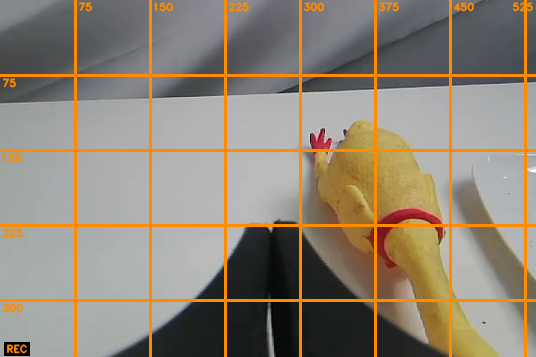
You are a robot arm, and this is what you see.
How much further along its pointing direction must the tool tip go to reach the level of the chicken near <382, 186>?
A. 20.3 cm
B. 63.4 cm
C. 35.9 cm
A
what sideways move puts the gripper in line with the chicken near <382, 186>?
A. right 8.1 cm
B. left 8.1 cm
A
